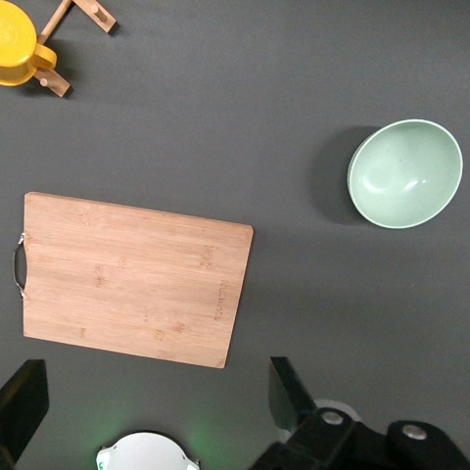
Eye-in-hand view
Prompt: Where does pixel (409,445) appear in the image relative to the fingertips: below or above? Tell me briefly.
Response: Pixel (409,445) appears below the fingertips in the image.

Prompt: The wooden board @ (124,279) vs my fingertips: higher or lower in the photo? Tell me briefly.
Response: In the photo, the wooden board @ (124,279) appears higher than the fingertips.

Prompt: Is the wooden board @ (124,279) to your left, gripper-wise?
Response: Yes

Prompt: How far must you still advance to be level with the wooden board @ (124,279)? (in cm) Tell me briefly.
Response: The wooden board @ (124,279): 40.7 centimeters.

